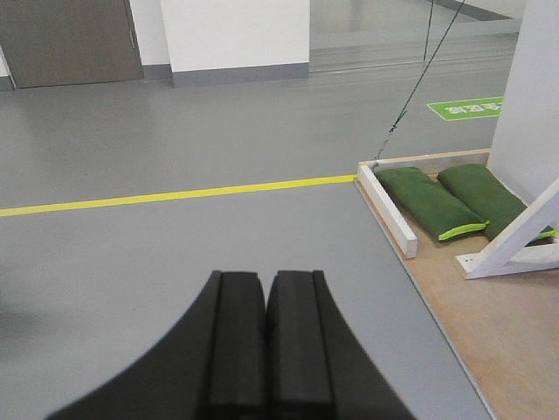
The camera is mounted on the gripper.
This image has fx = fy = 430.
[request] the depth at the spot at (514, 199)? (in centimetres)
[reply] It's 152.5 centimetres away.
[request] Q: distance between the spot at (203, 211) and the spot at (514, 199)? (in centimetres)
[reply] About 114.3 centimetres, straight-line.
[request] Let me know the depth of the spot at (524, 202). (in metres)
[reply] It's about 1.600 metres away.
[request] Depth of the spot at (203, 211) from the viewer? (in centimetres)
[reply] It's 171.0 centimetres away.
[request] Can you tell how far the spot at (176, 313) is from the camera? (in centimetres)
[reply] About 124.4 centimetres from the camera.
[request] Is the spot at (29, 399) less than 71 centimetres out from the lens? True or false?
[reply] False
